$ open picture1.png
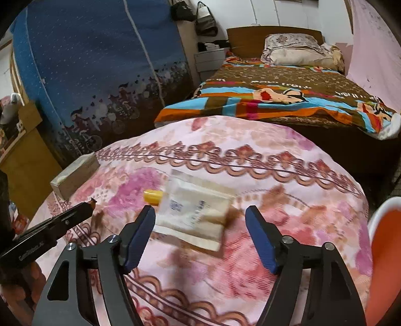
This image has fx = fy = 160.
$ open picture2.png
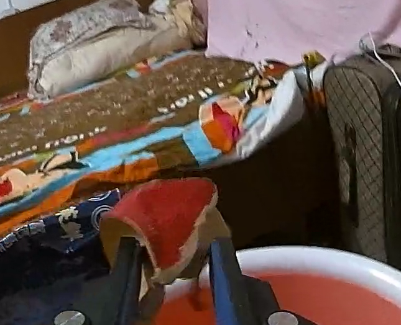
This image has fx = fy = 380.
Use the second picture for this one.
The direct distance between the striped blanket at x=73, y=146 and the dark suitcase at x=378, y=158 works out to 30.0 inches.
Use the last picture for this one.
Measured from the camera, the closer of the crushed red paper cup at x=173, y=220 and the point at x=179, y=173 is the crushed red paper cup at x=173, y=220.
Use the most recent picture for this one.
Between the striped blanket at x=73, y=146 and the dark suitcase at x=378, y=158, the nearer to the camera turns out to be the dark suitcase.
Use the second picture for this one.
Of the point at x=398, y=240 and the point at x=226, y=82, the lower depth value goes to the point at x=398, y=240.
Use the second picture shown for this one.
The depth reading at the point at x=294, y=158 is 30.3 inches.
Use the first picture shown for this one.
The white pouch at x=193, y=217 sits 5.1 inches from the camera.
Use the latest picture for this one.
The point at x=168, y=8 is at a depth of 83.0 inches.
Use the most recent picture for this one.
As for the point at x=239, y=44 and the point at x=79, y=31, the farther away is the point at x=79, y=31.
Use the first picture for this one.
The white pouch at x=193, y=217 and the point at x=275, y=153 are 4.5 inches apart.
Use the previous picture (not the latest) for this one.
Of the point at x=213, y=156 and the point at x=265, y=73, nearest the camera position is the point at x=213, y=156.
